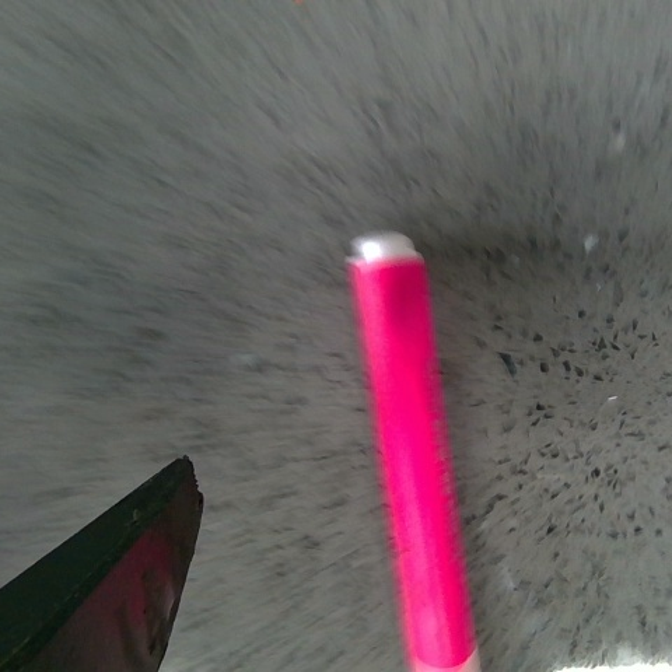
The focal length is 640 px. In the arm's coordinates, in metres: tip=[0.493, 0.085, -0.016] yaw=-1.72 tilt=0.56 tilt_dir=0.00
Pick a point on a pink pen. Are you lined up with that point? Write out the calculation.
Pink pen: pixel (389, 280)
Spot straight below the gripper: (439, 458)
Gap right in the picture ≈ -0.011 m
Gap up in the picture ≈ 0.037 m
Picture right, in the arm's axes = (cos(yaw), sin(yaw)) = (cos(-1.72), sin(-1.72)) = (-0.149, -0.989)
Picture up, in the arm's axes = (-sin(yaw), cos(yaw)) = (0.989, -0.149)
Move = gap right × picture right + gap up × picture up = -0.011 × (-0.149, -0.989) + 0.037 × (0.989, -0.149) = (0.038, 0.005) m
Target = tip + move = (0.493, 0.085) + (0.038, 0.005) = (0.531, 0.090) m
Distance to move = √(0.038² + 0.005²) = 0.038 m
Lined up (within 0.02 m)? 0.038 ≥ 0.02, so no
